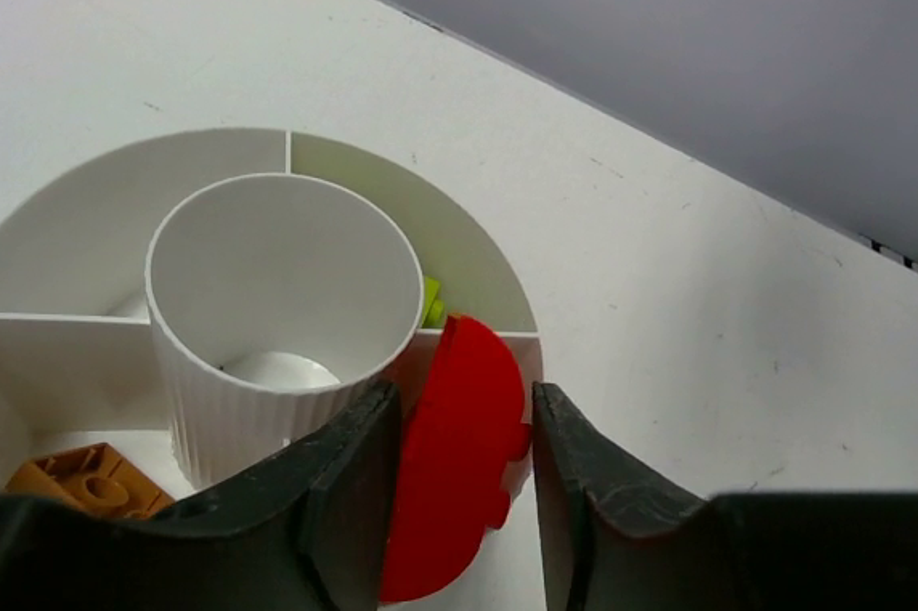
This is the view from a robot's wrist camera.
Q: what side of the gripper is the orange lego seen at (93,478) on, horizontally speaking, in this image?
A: left
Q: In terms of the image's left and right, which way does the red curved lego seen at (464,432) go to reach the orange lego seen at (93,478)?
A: left
